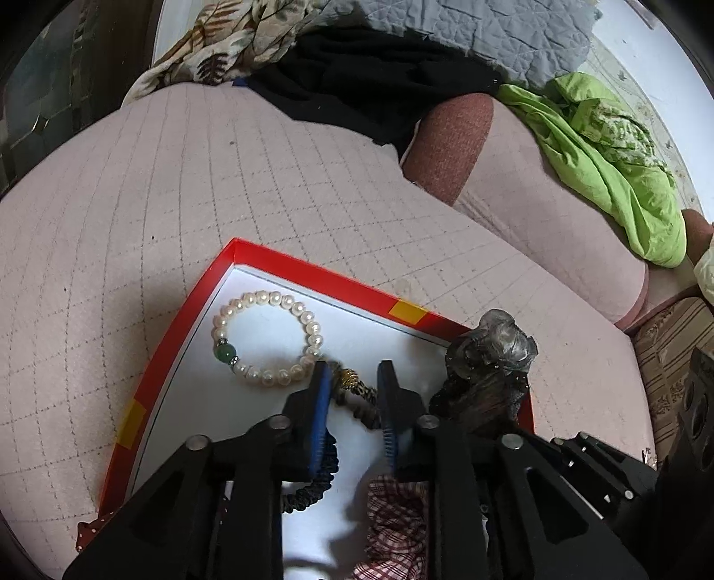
I wonder if the spot at pixel <205, 375> is further away from the camera than the red-rimmed white tray @ <313, 275>. True or false? Answer: False
How far is the gold bead @ <349, 379> from the spot at pixel <168, 119>? No need to be exact. Answer: 43 centimetres
Give me the range from the camera to the gold bead @ <349, 379>. No need to be exact. Answer: 16 centimetres
Depth estimate for the spot at pixel <340, 426>, please. No need to be exact. Answer: 15 centimetres
